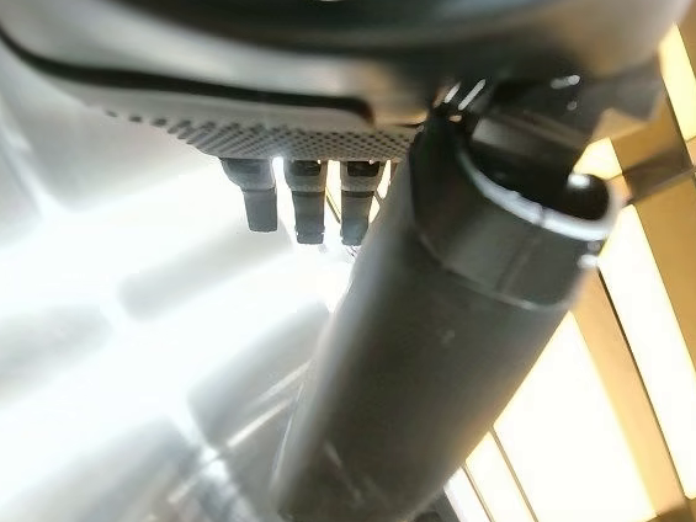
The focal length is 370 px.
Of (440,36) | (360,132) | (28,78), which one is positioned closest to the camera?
(440,36)

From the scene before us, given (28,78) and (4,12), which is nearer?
(4,12)

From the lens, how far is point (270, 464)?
44.4 centimetres

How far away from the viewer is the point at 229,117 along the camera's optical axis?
6.3cm

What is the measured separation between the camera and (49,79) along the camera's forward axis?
5.3 centimetres

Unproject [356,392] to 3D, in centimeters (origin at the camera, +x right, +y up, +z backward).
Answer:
(0.1, -2.1, -6.0)

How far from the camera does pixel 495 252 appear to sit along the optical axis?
48mm

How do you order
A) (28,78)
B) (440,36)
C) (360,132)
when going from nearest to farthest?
(440,36) < (360,132) < (28,78)

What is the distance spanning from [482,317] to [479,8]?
0.119 feet

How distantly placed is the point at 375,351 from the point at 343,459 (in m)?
0.02

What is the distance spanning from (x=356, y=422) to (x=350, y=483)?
1.1 cm

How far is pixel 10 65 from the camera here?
0.40 metres

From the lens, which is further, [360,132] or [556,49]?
[360,132]

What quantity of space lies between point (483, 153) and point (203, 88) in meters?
0.04

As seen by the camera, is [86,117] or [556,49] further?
[86,117]

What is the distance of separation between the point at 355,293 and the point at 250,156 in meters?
0.04

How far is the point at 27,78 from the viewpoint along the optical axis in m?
0.40

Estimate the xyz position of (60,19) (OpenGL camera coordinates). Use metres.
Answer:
(-0.032, 0.027, -0.043)

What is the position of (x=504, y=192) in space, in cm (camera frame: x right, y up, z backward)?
(2.0, 0.9, -4.8)

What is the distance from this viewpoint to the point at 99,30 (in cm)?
4.4

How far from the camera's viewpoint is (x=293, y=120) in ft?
0.21

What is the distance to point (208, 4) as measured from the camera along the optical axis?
0.04m
